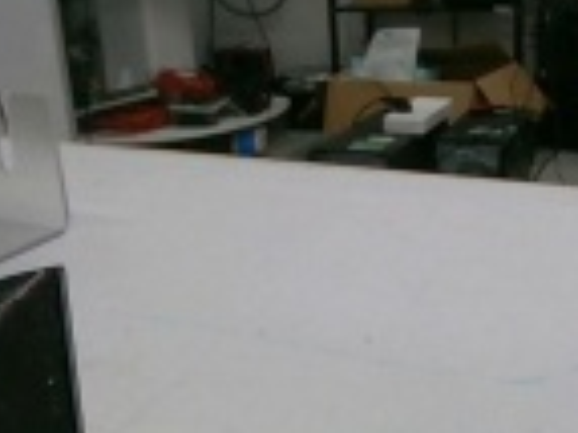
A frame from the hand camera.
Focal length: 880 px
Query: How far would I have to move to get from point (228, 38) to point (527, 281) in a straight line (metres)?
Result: 3.435 metres
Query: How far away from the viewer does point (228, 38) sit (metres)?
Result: 3.670 metres
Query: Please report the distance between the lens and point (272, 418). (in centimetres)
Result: 25.3 centimetres
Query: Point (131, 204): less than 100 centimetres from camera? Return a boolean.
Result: True
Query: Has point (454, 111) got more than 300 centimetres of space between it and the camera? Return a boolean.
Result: False
